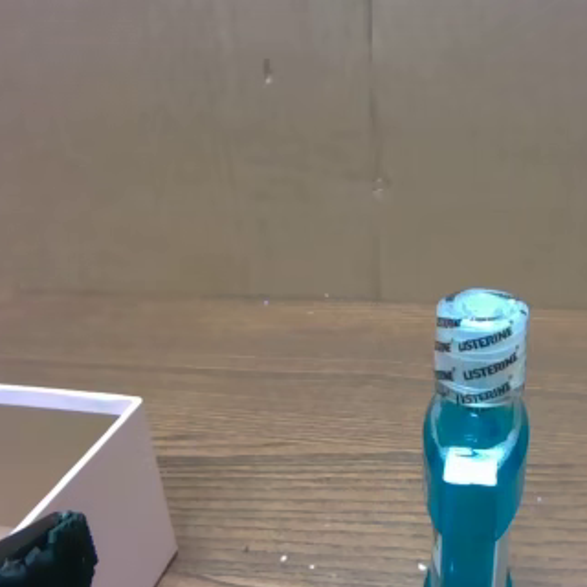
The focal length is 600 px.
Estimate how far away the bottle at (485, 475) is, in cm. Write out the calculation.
True size ~ 3.4 cm
Opposite edges: (424, 475), (523, 475)
Size in the image = 523 - 424 = 99 px
Distance = focal length * true size / size in the image = 600 * 3.4 / 99 = 20.6 cm
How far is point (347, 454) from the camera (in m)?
0.408
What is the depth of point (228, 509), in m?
0.364
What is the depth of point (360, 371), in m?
0.509
